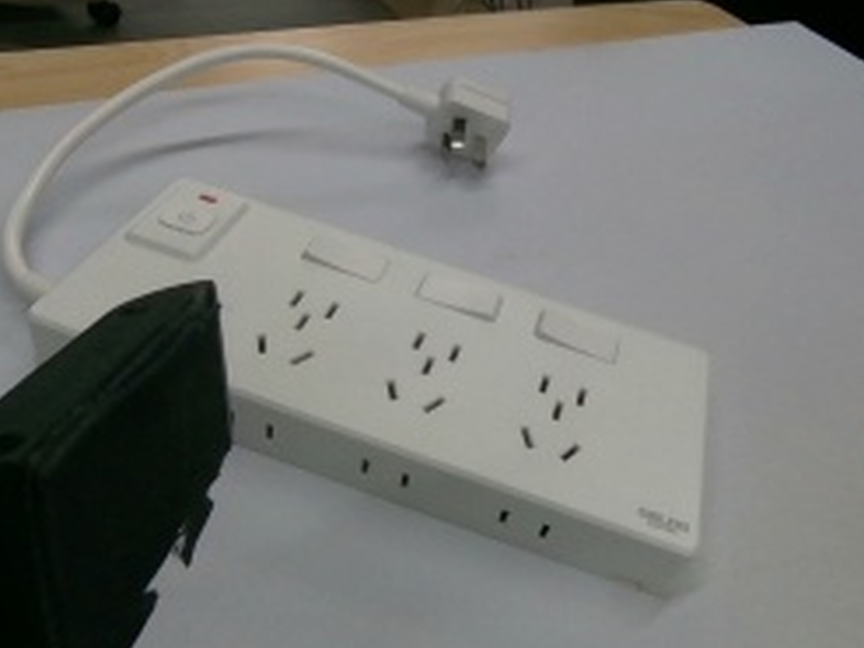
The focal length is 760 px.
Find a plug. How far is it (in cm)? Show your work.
Location: (466, 120)
Endpoints: (452, 155), (485, 89)
Span in the image = √((485 − 452)² + (155 − 89)²) = 74 px
Physical span ≈ 3.5 cm
Distance from the camera = focal length × physical span ÷ span in the image = 760 × 3.5 ÷ 74 = 35.9 cm
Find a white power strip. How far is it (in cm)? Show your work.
Location: (487, 404)
Endpoints: (74, 270), (702, 479)
Span in the image = √((702 − 74)² + (479 − 270)²) = 662 px
Physical span ≈ 21.1 cm
Distance from the camera = focal length × physical span ÷ span in the image = 760 × 21.1 ÷ 662 = 24.2 cm
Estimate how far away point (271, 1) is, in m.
1.964
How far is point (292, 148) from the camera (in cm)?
36.7
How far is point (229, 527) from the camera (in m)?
0.217
